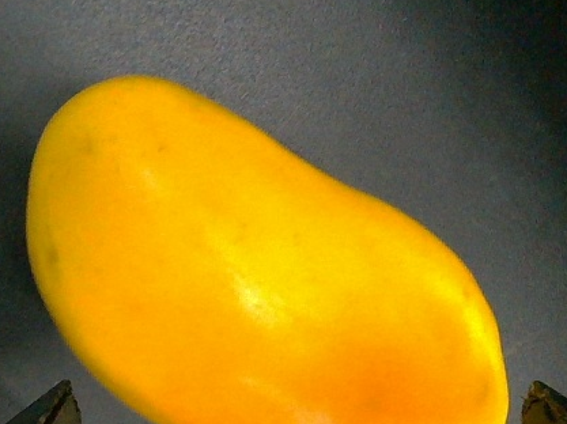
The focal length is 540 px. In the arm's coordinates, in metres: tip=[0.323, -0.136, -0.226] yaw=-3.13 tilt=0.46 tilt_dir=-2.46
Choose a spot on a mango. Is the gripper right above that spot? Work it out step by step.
Mango: at (254, 302)
Where the gripper would land: (287, 395)
Offset right in the image ≈ -0.011 m
Offset up in the image ≈ 0.022 m
Image right, in the arm's axes = (cos(yaw), sin(yaw)) = (cos(-3.13), sin(-3.13)) = (-1.000, -0.012)
Image up, in the arm's axes = (-sin(yaw), cos(yaw)) = (0.012, -1.000)
Move = offset right × image right + offset up × image up = -0.011 × (-1.000, -0.012) + 0.022 × (0.012, -1.000) = (0.011, -0.022) m
New position = tip + move = (0.323, -0.136) + (0.011, -0.022) = (0.334, -0.158) m
Length of the move = √(0.011² + (-0.022)²) = 0.025 m
Lined up (within 0.02 m)? 0.025 ≥ 0.02, so no
